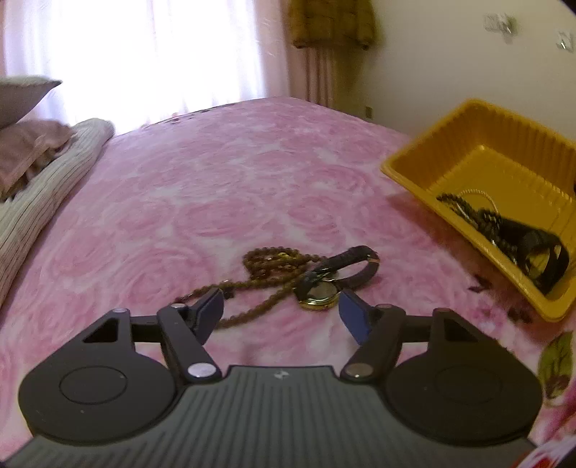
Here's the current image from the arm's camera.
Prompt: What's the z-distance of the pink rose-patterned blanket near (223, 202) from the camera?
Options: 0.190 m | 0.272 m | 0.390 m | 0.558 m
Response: 0.390 m

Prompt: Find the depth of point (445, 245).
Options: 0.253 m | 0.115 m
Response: 0.253 m

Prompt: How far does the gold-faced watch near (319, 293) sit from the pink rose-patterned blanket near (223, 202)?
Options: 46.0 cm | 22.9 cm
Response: 22.9 cm

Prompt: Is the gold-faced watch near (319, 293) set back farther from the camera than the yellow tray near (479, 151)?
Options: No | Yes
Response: No

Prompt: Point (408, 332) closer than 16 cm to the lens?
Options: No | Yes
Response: Yes

